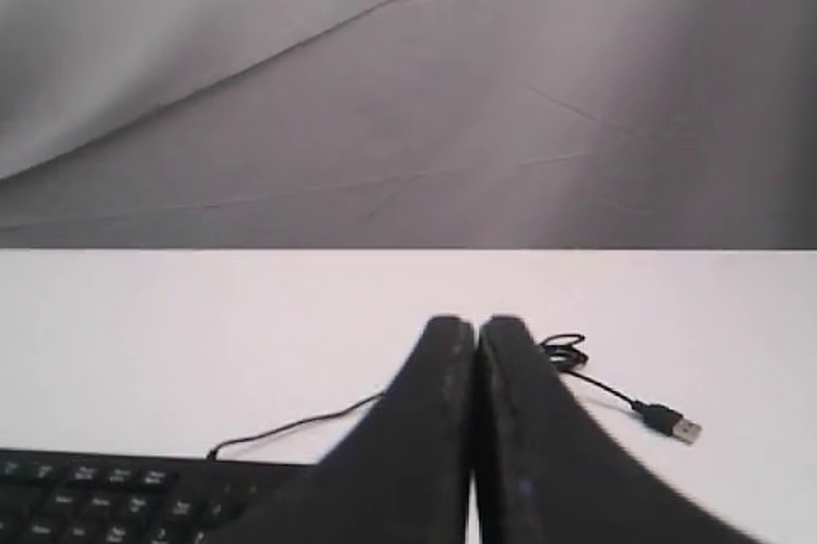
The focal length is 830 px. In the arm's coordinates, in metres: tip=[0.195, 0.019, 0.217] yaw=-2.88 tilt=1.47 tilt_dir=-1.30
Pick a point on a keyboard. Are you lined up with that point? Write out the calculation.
Keyboard: pixel (33, 534)
Spot straight below the gripper: below the picture
Error right in the picture ≈ -0.214 m
Error up in the picture ≈ 0.196 m
Picture right, in the arm's axes = (cos(yaw), sin(yaw)) = (cos(-2.88), sin(-2.88)) = (-0.966, -0.259)
Picture up, in the arm's axes = (-sin(yaw), cos(yaw)) = (0.259, -0.966)
Move = error right · picture right + error up · picture up = -0.214 · (-0.966, -0.259) + 0.196 · (0.259, -0.966) = (0.257, -0.134) m
Goal = tip + move = (0.195, 0.019) + (0.257, -0.134) = (0.452, -0.115) m
Length of the move = √(0.257² + (-0.134)²) = 0.290 m
Lined up (within 0.02 m)? 0.290 ≥ 0.02, so no
